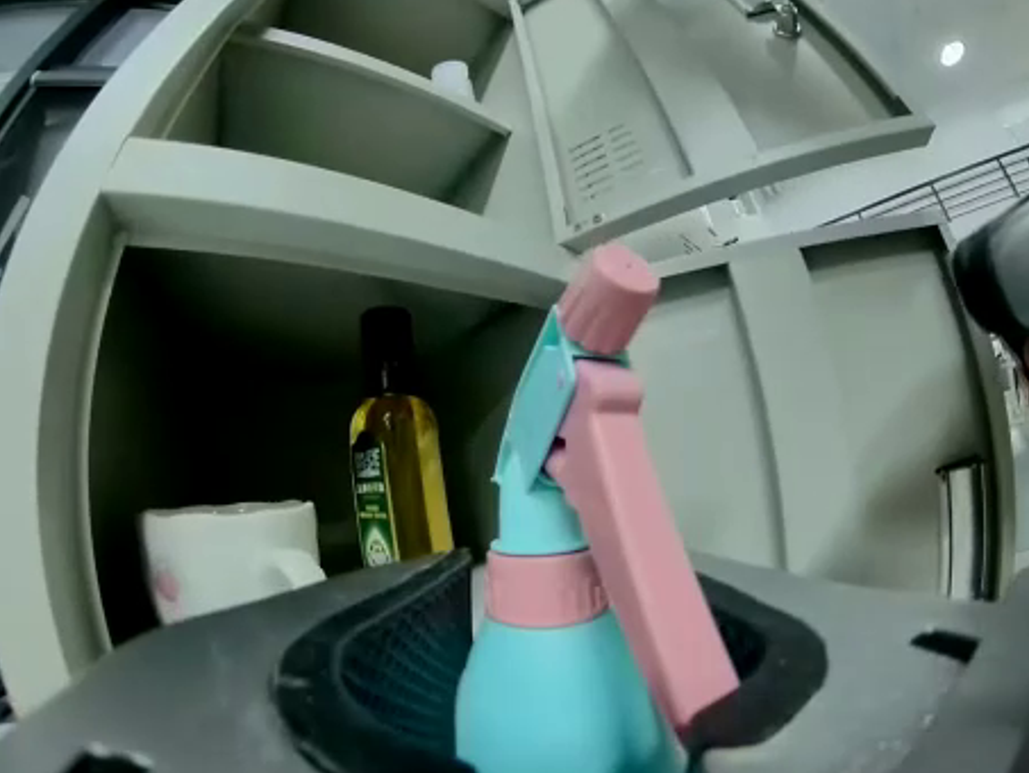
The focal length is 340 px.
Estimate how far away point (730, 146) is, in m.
0.172
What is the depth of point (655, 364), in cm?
20.8
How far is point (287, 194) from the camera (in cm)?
11.3
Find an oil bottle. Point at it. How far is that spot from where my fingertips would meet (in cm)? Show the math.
Where the fingertips would meet: pixel (562, 543), depth ≈ 11.0 cm
Oil bottle: pixel (396, 467), depth ≈ 18.4 cm
Forward = object depth − fingertip depth = 18.4 − 11.0 = 7.4 cm
Right of the fingertips ≈ -8.9 cm
Down from the fingertips ≈ -0.7 cm
Total distance = √(forward² + right² + down²) = √(7.4² + (-8.9)² + (-0.7)²) = 11.6 cm
